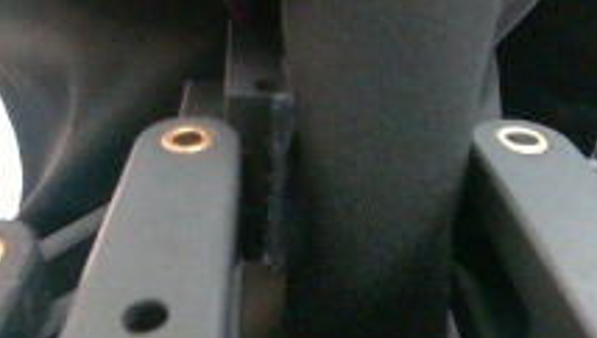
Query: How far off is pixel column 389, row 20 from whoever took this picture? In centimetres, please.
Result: about 7.7 cm
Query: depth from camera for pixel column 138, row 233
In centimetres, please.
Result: about 6.5 cm
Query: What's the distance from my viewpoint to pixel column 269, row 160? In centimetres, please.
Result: about 8.7 cm
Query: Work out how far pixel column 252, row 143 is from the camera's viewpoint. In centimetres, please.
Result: about 8.6 cm
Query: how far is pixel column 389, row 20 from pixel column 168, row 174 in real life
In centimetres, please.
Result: about 3.4 cm
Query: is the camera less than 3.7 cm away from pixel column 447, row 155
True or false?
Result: false
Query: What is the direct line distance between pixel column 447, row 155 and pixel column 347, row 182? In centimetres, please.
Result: about 1.4 cm
